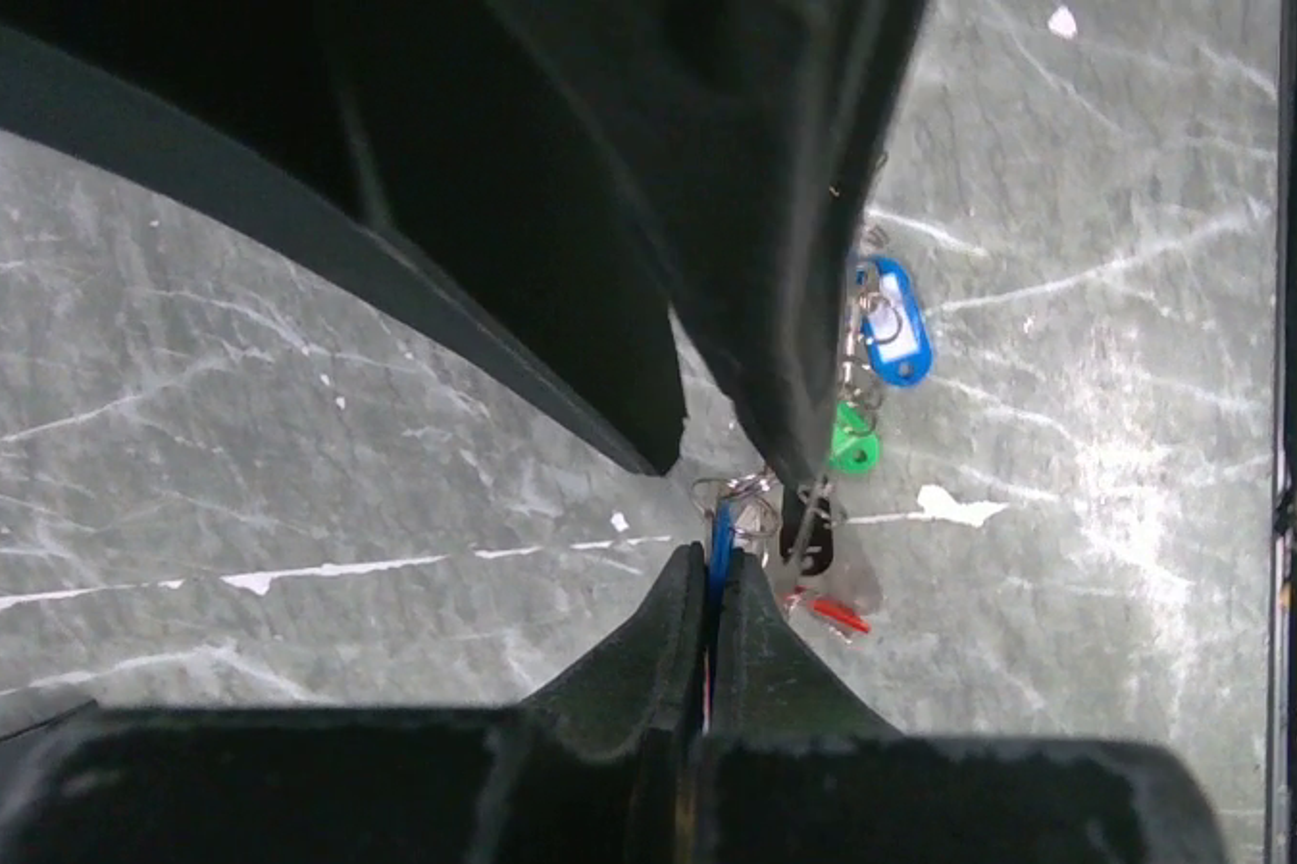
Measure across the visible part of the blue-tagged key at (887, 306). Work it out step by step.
Physical span ~ 4.9 cm
Opposite edges: (875, 256), (908, 386)
Span in pixels = sqrt((908 - 875)**2 + (386 - 256)**2) = 134 px
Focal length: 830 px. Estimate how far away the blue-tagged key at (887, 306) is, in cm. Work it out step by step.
Distance from the camera = focal length * physical span / span in pixels = 830 * 4.9 / 134 = 30.4 cm
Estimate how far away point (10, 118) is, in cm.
5.7
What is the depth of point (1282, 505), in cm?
31.8
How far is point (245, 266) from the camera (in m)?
0.324
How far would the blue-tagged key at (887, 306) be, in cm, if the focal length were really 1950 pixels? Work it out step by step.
Distance from the camera = focal length * physical span / span in pixels = 1950 * 4.9 / 134 = 71.3 cm
